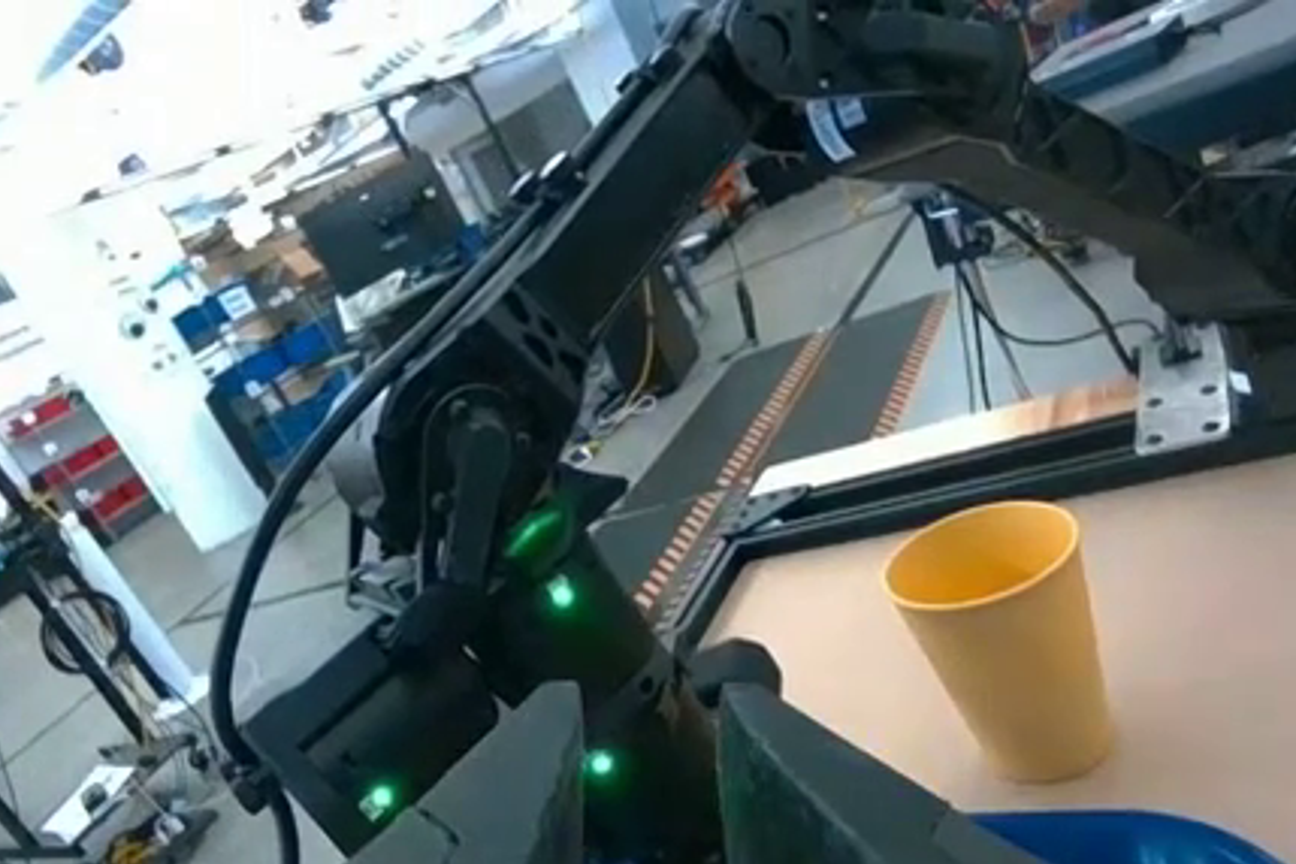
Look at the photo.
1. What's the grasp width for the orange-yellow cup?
2.6 inches
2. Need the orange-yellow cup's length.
5.0 inches
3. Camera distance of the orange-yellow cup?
16.0 inches
